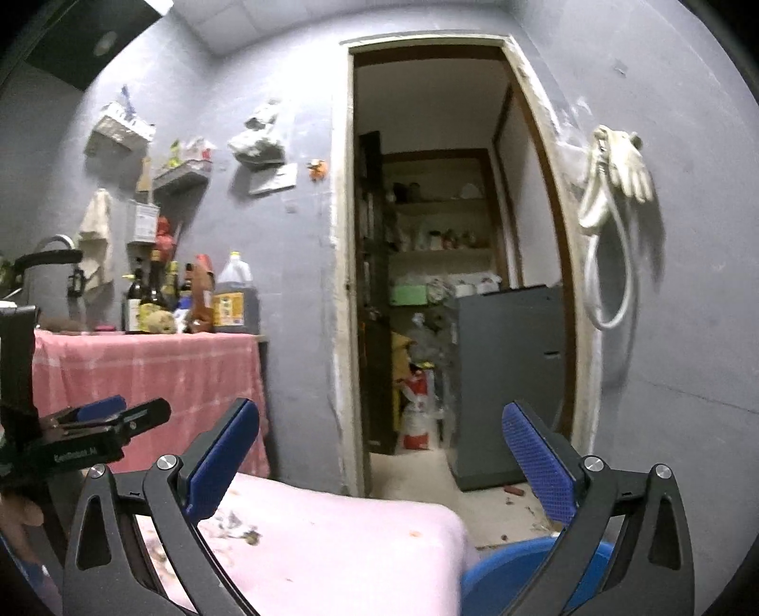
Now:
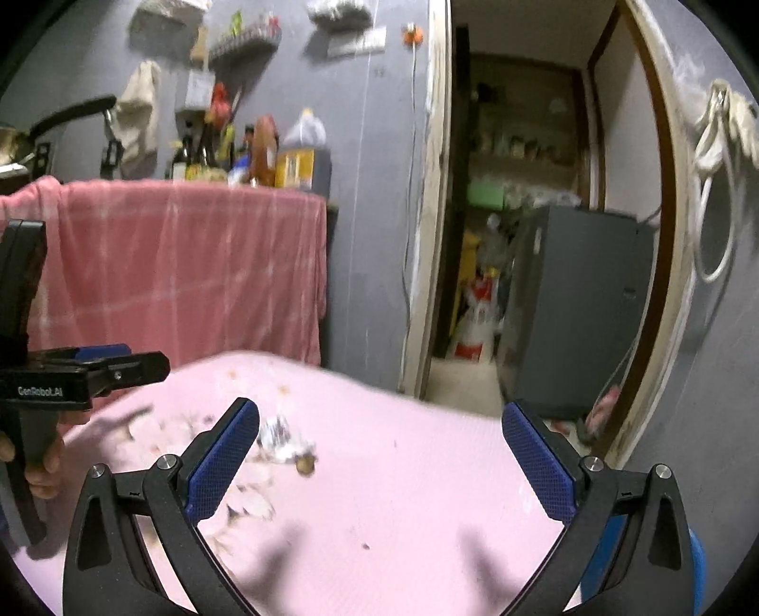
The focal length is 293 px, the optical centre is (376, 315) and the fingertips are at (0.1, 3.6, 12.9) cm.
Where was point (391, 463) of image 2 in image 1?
[316, 534]
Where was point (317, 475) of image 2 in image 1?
[262, 545]
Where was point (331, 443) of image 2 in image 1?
[270, 525]
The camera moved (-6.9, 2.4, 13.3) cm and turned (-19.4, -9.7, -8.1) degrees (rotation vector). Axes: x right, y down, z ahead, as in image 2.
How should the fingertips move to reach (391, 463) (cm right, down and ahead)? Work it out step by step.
Match in image 1: (316, 534)
Lens distortion: too large to triangulate
Depth ≈ 22.1 cm
Right of the camera ≈ 1.2 cm
Down from the camera ≈ 12.3 cm
From the fingertips = (right, down, depth) − fingertips = (1.2, 12.3, 22.1) − (0.1, 3.6, 12.9) = (1.1, 8.7, 9.2) cm
Between the fingers? no
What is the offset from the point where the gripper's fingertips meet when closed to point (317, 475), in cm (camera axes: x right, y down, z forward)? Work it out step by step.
Match in image 1: (262, 545)
Lens distortion: too large to triangulate
Depth ≈ 20.2 cm
Right of the camera ≈ -4.6 cm
Down from the camera ≈ 12.6 cm
From the fingertips = (right, down, depth) − fingertips = (-4.6, 12.6, 20.2) − (0.1, 3.6, 12.9) = (-4.7, 9.0, 7.3) cm
Between the fingers? no
